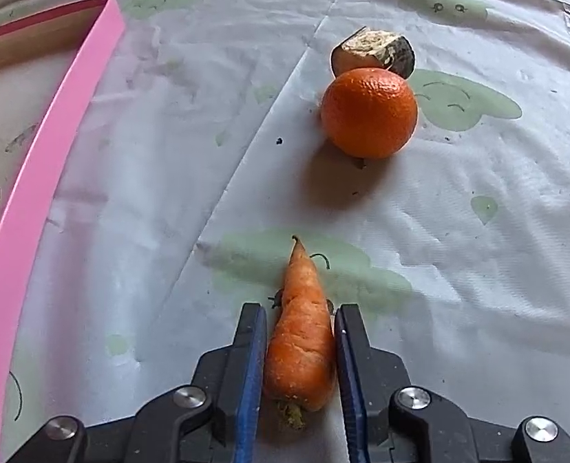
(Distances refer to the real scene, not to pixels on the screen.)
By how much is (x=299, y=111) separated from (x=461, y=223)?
9.3cm

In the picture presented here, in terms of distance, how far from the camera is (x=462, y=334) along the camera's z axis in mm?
127

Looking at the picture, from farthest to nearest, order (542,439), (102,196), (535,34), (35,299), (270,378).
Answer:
(535,34), (102,196), (35,299), (270,378), (542,439)

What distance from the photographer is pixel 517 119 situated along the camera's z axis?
0.589ft

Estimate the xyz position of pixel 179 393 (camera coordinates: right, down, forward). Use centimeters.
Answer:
(-2.2, 3.4, 8.3)

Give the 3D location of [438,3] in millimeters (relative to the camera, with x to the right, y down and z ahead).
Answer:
(102, -151, 240)

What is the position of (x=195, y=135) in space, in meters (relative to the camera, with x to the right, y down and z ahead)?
(-0.043, -0.045, 0.194)

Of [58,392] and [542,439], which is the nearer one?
[542,439]

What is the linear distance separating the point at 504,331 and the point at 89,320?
0.145 m

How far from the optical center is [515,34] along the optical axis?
0.217 meters

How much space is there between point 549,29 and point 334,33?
0.148 meters

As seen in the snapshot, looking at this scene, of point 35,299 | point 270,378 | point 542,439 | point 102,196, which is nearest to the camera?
point 542,439

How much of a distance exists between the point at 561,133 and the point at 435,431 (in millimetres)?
170

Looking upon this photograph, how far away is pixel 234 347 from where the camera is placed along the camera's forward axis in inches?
4.09

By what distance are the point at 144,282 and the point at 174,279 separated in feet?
0.038

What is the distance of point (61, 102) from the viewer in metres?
0.181

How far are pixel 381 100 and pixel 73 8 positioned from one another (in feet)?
0.781

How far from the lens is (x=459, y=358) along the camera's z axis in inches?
4.82

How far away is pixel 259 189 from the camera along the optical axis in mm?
171

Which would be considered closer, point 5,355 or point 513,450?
point 513,450

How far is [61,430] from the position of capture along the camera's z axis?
0.070 meters

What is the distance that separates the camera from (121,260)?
0.513 ft
